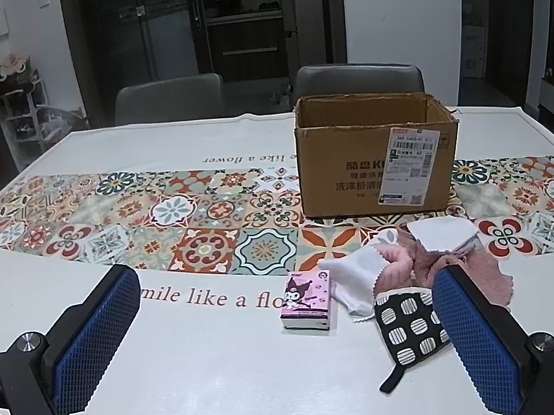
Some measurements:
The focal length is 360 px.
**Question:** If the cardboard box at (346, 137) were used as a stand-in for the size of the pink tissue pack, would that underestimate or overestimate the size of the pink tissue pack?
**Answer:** Overestimate

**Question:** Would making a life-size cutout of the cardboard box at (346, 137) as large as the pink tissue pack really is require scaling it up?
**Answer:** No

